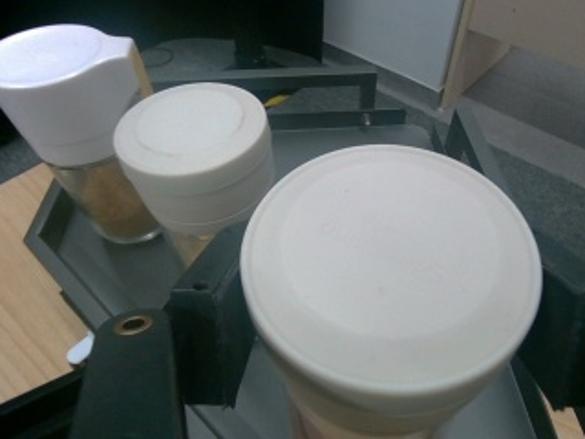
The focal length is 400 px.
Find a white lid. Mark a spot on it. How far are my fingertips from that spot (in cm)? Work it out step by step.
Where the fingertips would meet: pixel (372, 243), depth ≈ 11.2 cm
White lid: pixel (392, 269), depth ≈ 6.9 cm
Forward = object depth - fingertip depth = 6.9 - 11.2 = -4.3 cm
Right of the fingertips ≈ 0.0 cm
Down from the fingertips ≈ 0.2 cm
Total distance = √(forward² + right² + down²) = √((-4.3)² + 0.0² + 0.2²) = 4.3 cm
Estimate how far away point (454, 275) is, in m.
0.07
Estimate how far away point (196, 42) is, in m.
1.89
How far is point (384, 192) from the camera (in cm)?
8.1
